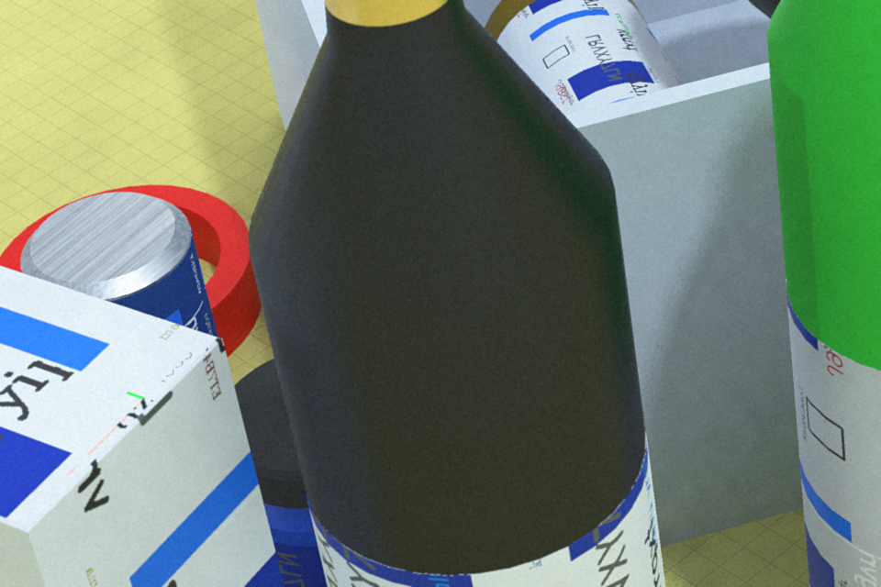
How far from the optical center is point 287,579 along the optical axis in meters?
0.79

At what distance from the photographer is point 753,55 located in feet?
3.53

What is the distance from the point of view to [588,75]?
96.6 cm

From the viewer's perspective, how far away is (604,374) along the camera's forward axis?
0.64 m

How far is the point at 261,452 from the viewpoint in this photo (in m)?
0.78

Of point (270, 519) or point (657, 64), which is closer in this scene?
point (270, 519)

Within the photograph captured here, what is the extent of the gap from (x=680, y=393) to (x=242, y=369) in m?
0.20

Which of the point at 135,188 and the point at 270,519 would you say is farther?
the point at 135,188

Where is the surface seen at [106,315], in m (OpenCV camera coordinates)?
(-0.081, 0.005, 0.652)

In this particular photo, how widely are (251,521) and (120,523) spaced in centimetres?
5.4

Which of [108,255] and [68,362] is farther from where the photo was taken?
[108,255]

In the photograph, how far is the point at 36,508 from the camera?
0.60 meters

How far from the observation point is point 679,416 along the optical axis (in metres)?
0.84

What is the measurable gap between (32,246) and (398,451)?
0.748ft

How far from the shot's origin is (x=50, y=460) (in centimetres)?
61.2

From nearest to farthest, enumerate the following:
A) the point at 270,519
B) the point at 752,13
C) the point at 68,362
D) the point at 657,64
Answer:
the point at 68,362 < the point at 270,519 < the point at 657,64 < the point at 752,13

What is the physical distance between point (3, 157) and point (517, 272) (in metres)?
0.54

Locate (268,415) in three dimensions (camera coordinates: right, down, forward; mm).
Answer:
(-51, 36, 787)

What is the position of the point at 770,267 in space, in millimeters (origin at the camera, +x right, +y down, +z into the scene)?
(100, -8, 810)

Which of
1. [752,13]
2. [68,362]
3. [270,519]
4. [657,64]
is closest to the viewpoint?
[68,362]

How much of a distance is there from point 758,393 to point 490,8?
29.4cm

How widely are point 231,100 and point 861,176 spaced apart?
49.9 cm

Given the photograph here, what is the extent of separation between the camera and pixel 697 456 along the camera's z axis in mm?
849
